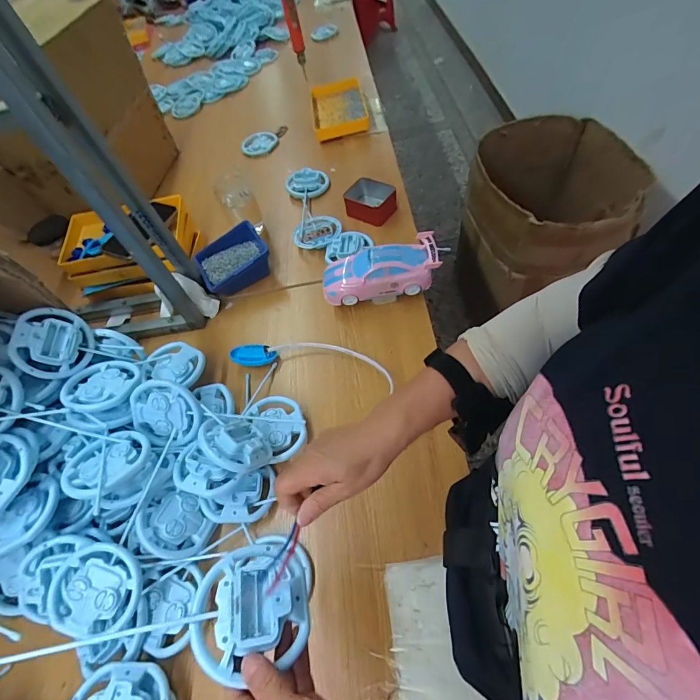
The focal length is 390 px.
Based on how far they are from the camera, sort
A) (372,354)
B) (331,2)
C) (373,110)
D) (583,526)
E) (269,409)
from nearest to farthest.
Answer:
(583,526), (269,409), (372,354), (373,110), (331,2)

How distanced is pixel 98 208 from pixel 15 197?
1.602 ft

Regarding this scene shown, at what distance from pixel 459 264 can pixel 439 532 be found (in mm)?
1247

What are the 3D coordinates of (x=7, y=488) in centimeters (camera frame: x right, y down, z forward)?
(-41.2, 16.7, 46.6)

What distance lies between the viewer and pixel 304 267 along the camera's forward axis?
0.794 m

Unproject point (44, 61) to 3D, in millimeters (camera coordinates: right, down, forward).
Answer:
(-343, -323, 433)

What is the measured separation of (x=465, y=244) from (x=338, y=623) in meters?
1.389

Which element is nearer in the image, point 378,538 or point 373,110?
point 378,538

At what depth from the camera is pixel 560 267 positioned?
1064mm

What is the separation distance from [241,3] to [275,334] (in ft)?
3.745

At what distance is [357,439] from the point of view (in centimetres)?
36.1

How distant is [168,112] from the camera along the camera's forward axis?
1.149 m

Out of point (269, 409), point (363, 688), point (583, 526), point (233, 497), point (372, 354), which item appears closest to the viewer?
point (583, 526)

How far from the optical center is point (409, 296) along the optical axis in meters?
0.682

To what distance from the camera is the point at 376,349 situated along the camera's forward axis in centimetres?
66.7

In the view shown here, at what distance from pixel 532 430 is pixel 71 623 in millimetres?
548

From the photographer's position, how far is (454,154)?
1.799m

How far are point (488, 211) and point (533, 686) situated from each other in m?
1.044

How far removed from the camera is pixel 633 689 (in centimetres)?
14.1

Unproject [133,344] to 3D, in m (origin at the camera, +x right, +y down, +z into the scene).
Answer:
(-0.352, -0.009, 0.629)

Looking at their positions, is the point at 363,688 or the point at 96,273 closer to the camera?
the point at 363,688

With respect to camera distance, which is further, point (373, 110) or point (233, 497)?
point (373, 110)

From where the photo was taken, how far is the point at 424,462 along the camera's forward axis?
54.1 cm
